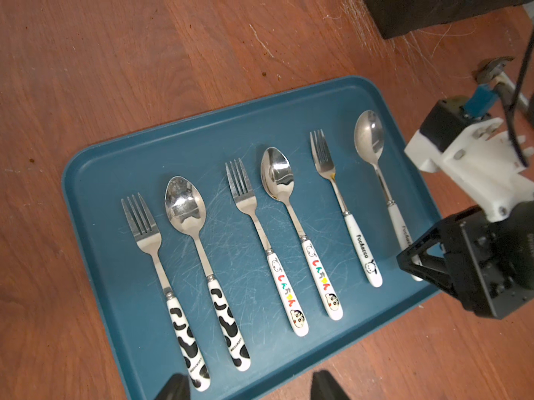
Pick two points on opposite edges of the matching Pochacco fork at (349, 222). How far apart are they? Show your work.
Real span: about 17.7 cm
Edge pixels: (312, 132), (375, 286)
Span in the image = sqrt((375 - 312)^2 + (286 - 132)^2) = 166 px
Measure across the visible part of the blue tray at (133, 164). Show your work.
Real span: about 37.7 cm
Edge pixels: (97, 304), (431, 197)
Span in the image = sqrt((431 - 97)^2 + (304 - 197)^2) = 351 px
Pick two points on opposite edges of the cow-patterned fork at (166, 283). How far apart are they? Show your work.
Real span: about 18.3 cm
Edge pixels: (131, 195), (208, 387)
Span in the image = sqrt((208 - 131)^2 + (387 - 195)^2) = 207 px
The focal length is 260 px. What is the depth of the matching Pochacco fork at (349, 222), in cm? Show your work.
Distance = focal length * real span / span in the image = 260 * 17.7 / 166 = 27.7 cm
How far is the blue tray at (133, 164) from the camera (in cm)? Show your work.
Distance = focal length * real span / span in the image = 260 * 37.7 / 351 = 27.9 cm
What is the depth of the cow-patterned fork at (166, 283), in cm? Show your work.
Distance = focal length * real span / span in the image = 260 * 18.3 / 207 = 23.0 cm
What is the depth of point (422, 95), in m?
0.353
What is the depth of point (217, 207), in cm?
26.7
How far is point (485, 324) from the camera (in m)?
0.304
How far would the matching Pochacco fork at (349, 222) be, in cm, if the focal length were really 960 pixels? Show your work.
Distance = focal length * real span / span in the image = 960 * 17.7 / 166 = 102.4 cm
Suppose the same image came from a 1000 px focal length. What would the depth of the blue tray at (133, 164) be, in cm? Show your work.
Distance = focal length * real span / span in the image = 1000 * 37.7 / 351 = 107.4 cm
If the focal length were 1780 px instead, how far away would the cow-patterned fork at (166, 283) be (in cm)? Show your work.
Distance = focal length * real span / span in the image = 1780 * 18.3 / 207 = 157.4 cm
